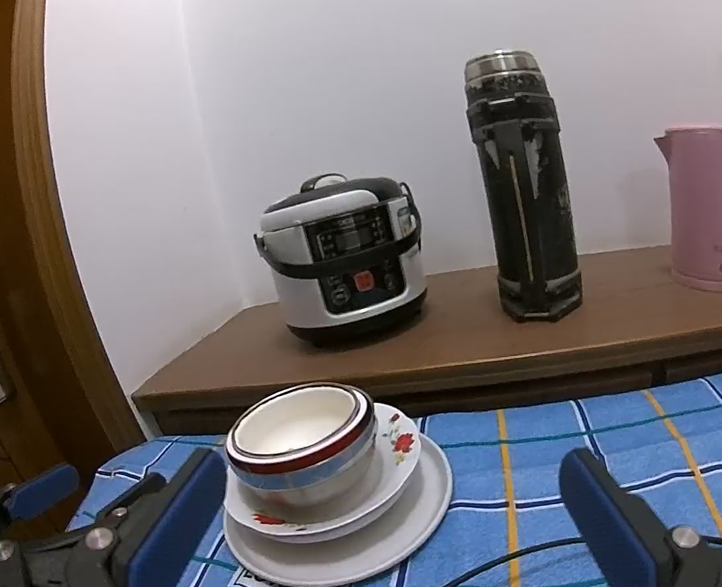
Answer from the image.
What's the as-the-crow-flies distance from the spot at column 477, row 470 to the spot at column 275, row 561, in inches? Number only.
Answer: 7.1
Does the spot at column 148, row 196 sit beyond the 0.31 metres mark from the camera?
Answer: yes
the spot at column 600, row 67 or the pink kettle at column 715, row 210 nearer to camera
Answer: pink kettle at column 715, row 210
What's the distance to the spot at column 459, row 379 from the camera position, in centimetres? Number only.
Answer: 40.4
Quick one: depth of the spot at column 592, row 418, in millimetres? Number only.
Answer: 318
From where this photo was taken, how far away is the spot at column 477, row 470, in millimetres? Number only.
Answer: 301
